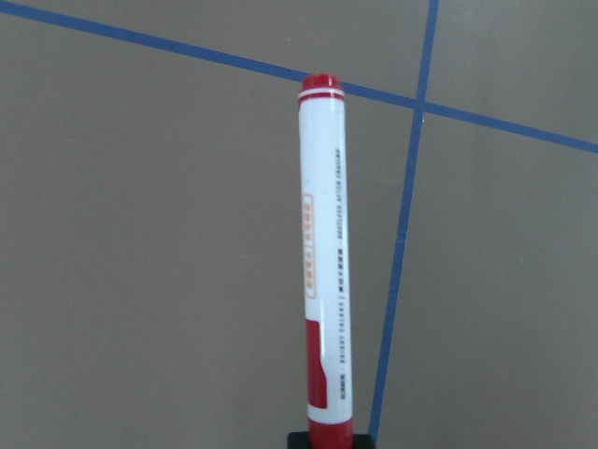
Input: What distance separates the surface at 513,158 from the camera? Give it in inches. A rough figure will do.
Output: Depth: 18 inches.
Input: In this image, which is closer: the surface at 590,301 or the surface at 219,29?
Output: Looks like the surface at 219,29.
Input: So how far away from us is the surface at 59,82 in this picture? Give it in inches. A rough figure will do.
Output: Estimated at 14 inches.
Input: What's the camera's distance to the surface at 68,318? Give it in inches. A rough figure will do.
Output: Roughly 14 inches from the viewpoint.
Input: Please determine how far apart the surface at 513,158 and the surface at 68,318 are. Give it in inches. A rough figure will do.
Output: Close to 18 inches.
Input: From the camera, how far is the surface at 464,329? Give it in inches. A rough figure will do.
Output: I'd estimate 18 inches.
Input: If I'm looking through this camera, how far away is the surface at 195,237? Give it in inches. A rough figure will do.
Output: Roughly 15 inches.
